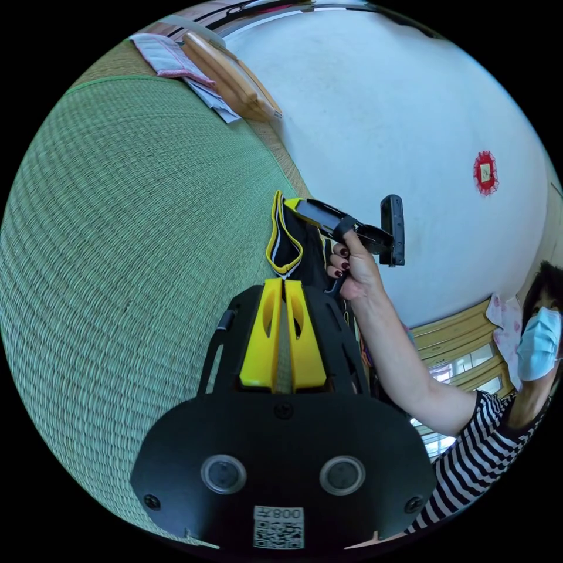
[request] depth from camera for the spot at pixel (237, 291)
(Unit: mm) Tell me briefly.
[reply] Estimated at 141 mm.
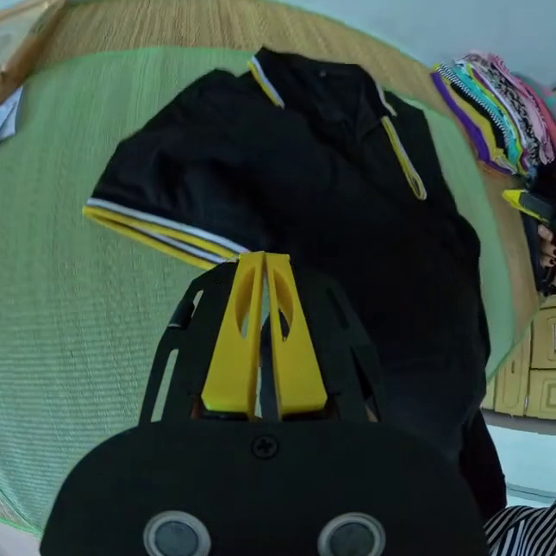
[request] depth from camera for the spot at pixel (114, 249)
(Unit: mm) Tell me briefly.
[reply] Estimated at 212 mm.
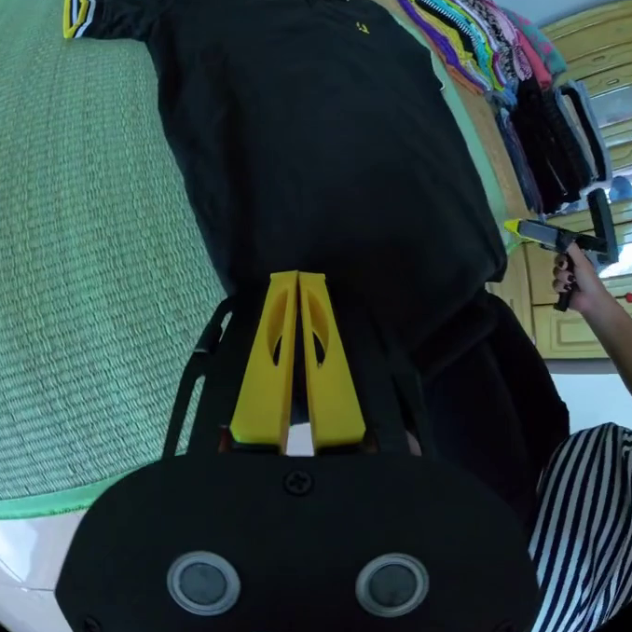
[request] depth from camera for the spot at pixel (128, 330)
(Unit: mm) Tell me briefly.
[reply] Estimated at 138 mm.
